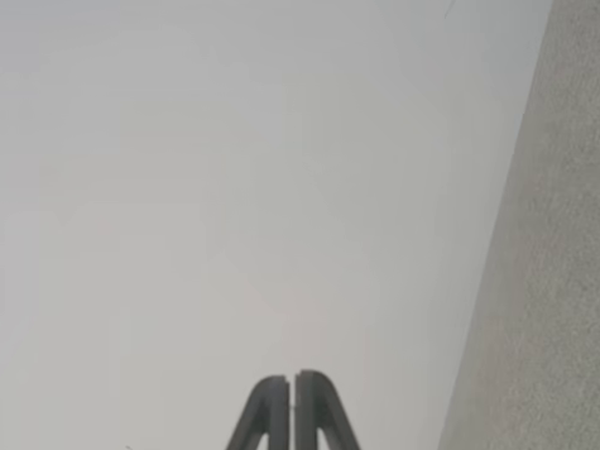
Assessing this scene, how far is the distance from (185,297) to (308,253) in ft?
0.42

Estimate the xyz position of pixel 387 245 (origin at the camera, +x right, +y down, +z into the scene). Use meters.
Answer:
(0.083, 0.022, 0.607)

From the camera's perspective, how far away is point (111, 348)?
0.60 metres

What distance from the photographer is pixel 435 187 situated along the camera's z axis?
0.59 meters

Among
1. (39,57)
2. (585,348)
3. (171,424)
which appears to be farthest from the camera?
(171,424)

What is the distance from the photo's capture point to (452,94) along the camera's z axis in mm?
553

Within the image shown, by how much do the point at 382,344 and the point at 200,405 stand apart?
200mm

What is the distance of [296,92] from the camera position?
1.798 ft

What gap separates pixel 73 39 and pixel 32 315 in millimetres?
255

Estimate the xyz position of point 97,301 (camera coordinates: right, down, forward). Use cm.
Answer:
(-19.3, 7.4, 58.6)

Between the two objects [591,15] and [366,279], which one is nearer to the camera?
[591,15]

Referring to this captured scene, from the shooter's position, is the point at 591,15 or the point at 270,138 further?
the point at 270,138

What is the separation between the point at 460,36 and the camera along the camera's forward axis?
53.4 centimetres

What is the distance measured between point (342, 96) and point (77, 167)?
23.7cm

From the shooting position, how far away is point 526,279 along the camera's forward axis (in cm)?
33.4

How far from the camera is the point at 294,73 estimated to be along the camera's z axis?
1.780ft

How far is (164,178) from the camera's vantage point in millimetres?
559

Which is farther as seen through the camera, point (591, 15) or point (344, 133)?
point (344, 133)

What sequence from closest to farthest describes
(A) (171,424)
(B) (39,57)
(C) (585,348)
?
(C) (585,348)
(B) (39,57)
(A) (171,424)

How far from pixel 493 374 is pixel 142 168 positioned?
0.34m

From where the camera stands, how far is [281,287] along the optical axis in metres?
0.61

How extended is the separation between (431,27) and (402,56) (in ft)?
0.10

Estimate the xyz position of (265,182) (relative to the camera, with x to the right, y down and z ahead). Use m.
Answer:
(-0.032, -0.037, 0.572)
